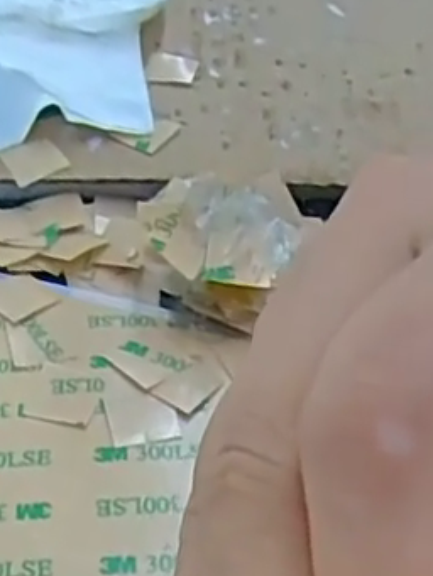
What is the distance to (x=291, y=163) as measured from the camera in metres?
0.269

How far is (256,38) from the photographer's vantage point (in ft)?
1.022

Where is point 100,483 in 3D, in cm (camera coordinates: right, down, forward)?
(-2.4, 4.1, 20.1)

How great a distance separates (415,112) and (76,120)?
0.097m

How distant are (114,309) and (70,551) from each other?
0.219 ft

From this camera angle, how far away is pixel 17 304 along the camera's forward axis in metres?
0.236

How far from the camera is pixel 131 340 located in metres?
0.230

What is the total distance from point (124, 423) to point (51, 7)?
5.86 inches

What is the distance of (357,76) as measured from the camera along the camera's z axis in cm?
29.7

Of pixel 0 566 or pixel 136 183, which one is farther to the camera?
pixel 136 183

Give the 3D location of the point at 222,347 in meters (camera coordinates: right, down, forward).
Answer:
(0.001, 0.014, 0.231)

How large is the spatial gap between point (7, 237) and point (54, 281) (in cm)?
1.9

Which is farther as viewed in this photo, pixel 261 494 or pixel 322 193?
pixel 322 193

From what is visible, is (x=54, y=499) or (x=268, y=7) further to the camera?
(x=268, y=7)

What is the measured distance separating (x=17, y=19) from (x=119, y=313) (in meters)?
0.112

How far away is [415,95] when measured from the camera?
0.972 feet

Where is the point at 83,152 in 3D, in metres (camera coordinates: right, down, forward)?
(-0.036, -0.037, 0.265)

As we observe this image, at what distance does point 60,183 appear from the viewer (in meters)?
0.262

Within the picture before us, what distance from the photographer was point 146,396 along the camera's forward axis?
0.713 ft

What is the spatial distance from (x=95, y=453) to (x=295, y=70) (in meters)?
0.146

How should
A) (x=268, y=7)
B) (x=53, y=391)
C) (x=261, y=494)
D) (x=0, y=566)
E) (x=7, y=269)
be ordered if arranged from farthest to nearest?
(x=268, y=7) > (x=7, y=269) > (x=53, y=391) > (x=0, y=566) > (x=261, y=494)

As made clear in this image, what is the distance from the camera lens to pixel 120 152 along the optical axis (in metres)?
0.267

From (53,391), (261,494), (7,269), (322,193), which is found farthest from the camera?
(322,193)
